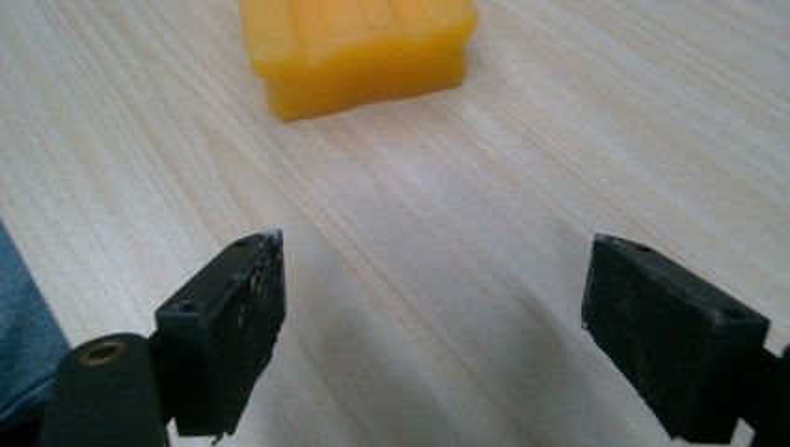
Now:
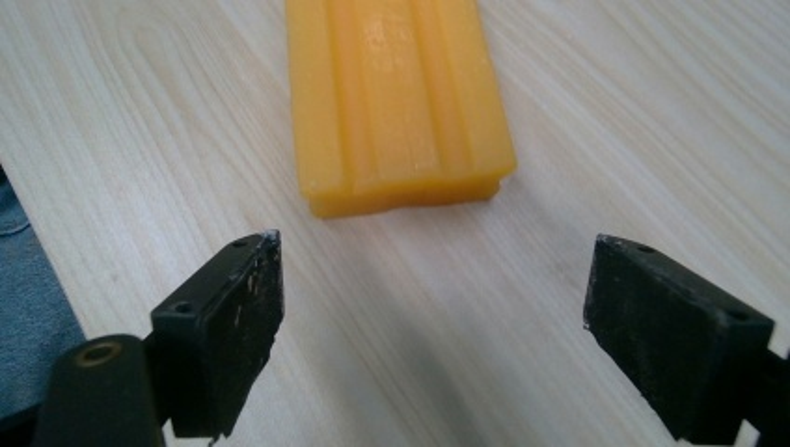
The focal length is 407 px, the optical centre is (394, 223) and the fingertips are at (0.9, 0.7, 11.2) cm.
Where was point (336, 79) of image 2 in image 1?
out of view
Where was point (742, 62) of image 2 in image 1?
out of view
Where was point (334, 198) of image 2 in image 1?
[288, 72]
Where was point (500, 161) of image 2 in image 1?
[458, 13]
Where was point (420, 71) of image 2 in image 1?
out of view
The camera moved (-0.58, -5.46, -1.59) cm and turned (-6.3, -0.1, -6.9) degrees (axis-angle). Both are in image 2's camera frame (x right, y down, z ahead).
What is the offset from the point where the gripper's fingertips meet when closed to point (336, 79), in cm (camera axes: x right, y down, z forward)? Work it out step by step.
In image 1: out of view, so can't triangulate
Depth: about 14.0 cm
Right of the camera = (x - centre x) * depth / focal length = (336 - 394) * 14.0 / 407 = -2.0 cm
Down from the camera = (y - centre y) * depth / focal length = (79 - 223) * 14.0 / 407 = -5.0 cm
Offset = (right, down, depth) - fingertips = (-2.0, -5.0, 14.0) - (0.9, 0.7, 11.2) = (-2.9, -5.7, 2.8) cm
Is that point where the fingertips would close? no
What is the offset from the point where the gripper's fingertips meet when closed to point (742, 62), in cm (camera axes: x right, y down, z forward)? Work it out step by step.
In image 1: out of view, so can't triangulate
Depth: about 18.5 cm
Right of the camera: about 16.0 cm
Down from the camera: about -7.4 cm
Offset = (right, down, depth) - fingertips = (16.0, -7.4, 18.5) - (0.9, 0.7, 11.2) = (15.1, -8.1, 7.3) cm
Is that point where the fingertips would close? no
